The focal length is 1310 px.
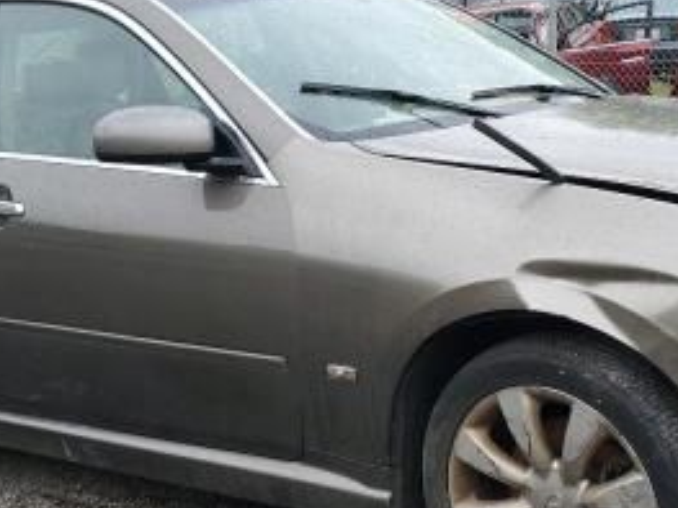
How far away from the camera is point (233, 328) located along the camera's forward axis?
3.24 meters

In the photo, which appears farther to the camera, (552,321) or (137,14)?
(137,14)

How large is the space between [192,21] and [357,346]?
107 cm

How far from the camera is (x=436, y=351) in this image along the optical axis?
297cm

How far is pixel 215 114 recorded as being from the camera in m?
3.34

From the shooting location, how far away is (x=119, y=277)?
11.3ft

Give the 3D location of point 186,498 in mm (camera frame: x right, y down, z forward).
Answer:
(-469, 757, 4044)

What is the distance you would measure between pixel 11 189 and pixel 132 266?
1.73 feet

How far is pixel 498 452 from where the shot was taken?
114 inches

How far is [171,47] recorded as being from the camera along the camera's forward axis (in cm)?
348

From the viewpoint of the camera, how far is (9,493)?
423cm

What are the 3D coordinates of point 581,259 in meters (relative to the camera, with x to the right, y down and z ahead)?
(0.50, 0.01, 2.72)

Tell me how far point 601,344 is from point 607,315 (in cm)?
10

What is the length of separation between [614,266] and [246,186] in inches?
39.1

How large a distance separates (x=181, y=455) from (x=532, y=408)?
107cm

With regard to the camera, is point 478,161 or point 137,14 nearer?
point 478,161

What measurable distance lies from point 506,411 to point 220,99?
1.12 meters

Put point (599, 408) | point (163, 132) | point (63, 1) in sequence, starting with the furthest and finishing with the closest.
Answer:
point (63, 1), point (163, 132), point (599, 408)

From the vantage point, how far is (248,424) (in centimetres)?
329

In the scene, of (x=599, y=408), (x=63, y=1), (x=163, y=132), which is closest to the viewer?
(x=599, y=408)

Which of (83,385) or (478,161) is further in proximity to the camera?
(83,385)

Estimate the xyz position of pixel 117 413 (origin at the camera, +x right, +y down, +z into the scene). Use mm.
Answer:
(-603, 436, 3571)

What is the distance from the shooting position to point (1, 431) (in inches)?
155
